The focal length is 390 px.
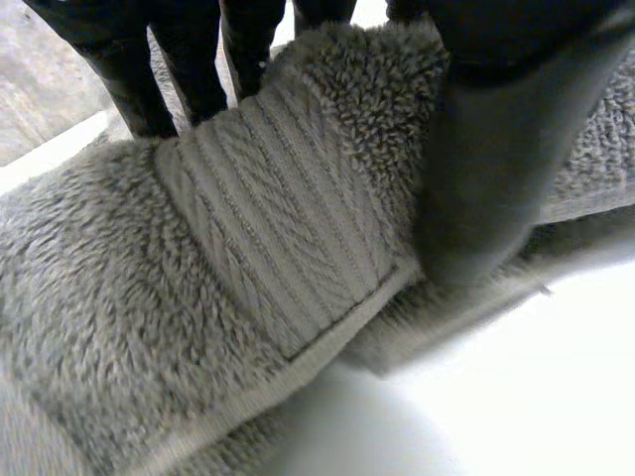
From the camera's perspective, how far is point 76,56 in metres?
0.615

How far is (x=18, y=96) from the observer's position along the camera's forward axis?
572 mm

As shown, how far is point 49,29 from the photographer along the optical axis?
584mm

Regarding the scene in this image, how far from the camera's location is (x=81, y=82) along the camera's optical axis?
0.628m

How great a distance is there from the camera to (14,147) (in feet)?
1.906

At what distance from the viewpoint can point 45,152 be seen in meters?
0.557

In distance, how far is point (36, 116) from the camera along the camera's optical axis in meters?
0.592

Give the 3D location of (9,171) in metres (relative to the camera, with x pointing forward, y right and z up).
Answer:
(0.541, -0.433, 0.099)

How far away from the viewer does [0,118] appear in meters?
0.563

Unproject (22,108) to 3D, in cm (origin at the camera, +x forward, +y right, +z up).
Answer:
(57.8, -44.4, 19.9)

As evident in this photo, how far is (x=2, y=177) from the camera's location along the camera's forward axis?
20.76 inches
